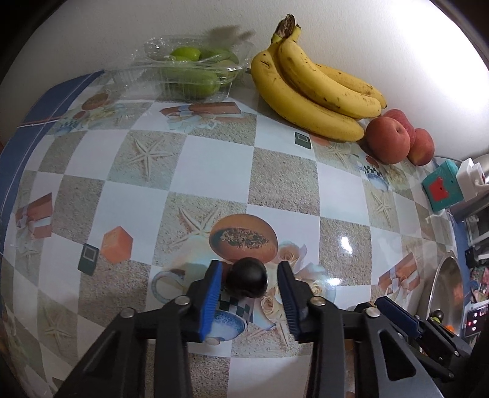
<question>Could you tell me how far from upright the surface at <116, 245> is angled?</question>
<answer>89 degrees.</answer>
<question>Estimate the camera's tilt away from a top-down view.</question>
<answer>27 degrees.</answer>
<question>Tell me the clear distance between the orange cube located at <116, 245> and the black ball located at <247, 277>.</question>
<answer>7.5 cm.</answer>
